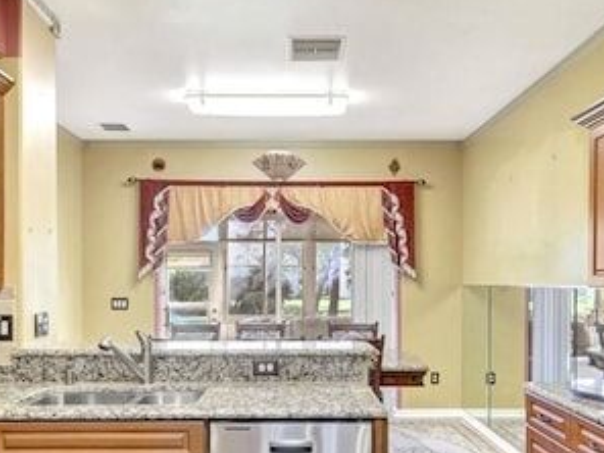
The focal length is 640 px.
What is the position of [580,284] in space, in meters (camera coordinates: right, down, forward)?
(1.67, 0.36, 3.81)

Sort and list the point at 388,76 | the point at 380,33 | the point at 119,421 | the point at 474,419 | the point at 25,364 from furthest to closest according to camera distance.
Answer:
the point at 474,419 → the point at 388,76 → the point at 380,33 → the point at 25,364 → the point at 119,421

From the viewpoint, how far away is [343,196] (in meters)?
6.31

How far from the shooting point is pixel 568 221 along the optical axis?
4006mm

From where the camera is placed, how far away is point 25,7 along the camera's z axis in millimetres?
3120

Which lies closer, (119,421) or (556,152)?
(119,421)

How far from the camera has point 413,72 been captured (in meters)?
4.33

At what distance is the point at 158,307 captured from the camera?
20.6ft

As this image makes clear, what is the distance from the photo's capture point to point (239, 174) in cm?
639

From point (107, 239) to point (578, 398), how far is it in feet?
16.1

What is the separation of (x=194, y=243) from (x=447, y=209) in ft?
8.43

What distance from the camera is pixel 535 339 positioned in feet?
18.2

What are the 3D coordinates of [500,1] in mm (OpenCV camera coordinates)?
(980, -1101, 3243)

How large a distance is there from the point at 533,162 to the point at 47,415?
3.67m

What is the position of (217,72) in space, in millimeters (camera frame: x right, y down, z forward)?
(-561, -1006, 4302)

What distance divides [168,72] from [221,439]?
8.99 feet

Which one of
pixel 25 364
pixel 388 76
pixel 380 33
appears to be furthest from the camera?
pixel 388 76

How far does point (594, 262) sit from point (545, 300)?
2.64m

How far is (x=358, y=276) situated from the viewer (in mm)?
6395

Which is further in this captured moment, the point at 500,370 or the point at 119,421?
the point at 500,370

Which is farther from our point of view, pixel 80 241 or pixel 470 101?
pixel 80 241

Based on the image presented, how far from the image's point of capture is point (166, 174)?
20.9 ft

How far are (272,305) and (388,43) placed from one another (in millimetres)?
3246
